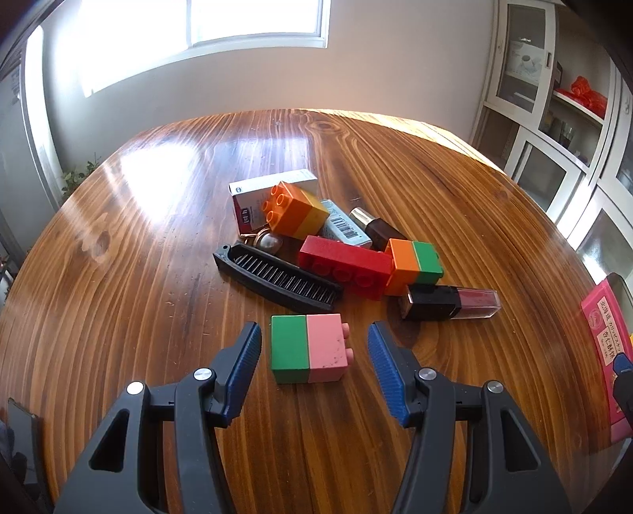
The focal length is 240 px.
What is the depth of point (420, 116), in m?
1.07
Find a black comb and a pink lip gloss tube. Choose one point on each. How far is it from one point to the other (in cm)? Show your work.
Black comb: at (275, 279), depth ≈ 17.1 cm
Pink lip gloss tube: at (423, 302), depth ≈ 15.3 cm
Offset across the image ≈ 10.2 cm
Depth offset = 17.1 − 15.3 = 1.8 cm
Straight-line distance = √(offset across the image² + depth offset²) = √(10.2² + 1.8²) = 10.4 cm
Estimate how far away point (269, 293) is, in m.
0.17
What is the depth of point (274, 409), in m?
0.12
